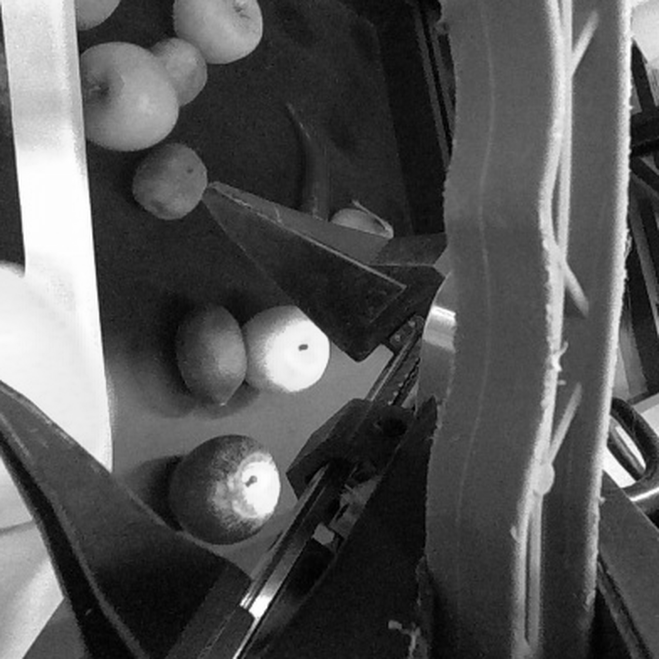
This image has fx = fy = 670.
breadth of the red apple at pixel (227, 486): 3in
